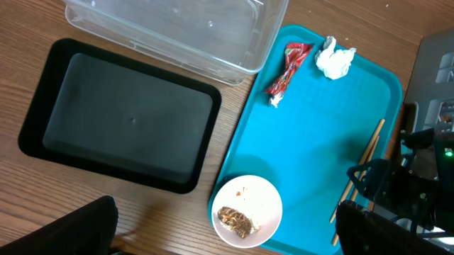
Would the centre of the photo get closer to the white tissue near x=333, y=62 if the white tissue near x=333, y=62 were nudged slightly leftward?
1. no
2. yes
2
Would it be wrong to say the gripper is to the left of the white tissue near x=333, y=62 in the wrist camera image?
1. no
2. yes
1
